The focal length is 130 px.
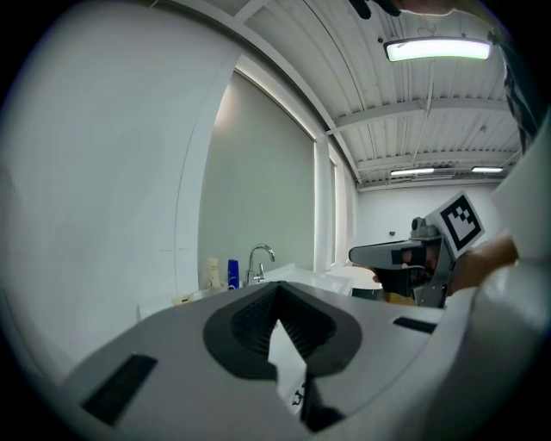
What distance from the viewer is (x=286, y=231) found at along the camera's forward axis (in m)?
1.197

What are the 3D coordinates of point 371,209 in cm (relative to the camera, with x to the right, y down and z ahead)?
(297.1, -33.4, 352.2)

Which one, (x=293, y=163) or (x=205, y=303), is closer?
(x=205, y=303)

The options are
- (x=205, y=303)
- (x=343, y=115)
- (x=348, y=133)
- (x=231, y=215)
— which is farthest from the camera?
(x=348, y=133)

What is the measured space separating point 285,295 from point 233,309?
0.044 m

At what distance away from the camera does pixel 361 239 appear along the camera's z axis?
3.618 meters

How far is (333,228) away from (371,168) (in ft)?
6.721

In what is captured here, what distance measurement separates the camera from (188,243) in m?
0.461

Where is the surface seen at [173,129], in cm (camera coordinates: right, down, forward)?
(-42.7, -37.8, 38.9)

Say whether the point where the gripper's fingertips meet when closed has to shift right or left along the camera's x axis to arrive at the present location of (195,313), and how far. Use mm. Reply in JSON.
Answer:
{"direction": "left", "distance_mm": 53}

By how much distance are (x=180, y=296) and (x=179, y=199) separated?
0.394 metres

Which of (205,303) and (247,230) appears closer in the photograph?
(205,303)

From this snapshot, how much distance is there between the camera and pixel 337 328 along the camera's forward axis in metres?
0.047

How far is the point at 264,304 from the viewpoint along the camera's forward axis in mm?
86

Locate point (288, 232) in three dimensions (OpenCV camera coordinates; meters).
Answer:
(0.119, 0.120, 1.224)

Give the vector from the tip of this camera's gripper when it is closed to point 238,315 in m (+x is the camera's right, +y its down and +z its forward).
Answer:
(-0.030, 0.001, -0.047)

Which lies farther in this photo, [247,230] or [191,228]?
[247,230]

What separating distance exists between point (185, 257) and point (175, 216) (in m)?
0.168

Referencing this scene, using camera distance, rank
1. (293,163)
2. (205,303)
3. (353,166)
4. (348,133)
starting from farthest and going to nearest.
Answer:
(353,166) > (348,133) > (293,163) > (205,303)

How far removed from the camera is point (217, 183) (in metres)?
0.700

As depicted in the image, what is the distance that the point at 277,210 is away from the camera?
1.106 metres

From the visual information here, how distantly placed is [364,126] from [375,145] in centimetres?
74.3

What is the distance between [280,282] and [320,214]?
1.708 m

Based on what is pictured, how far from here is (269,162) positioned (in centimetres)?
103.3

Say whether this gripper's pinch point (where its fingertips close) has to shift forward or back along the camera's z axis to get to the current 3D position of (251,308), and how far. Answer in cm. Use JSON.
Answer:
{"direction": "back", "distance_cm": 3.6}

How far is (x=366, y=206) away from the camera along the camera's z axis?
3623 millimetres

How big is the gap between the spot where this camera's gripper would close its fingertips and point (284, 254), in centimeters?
109.6
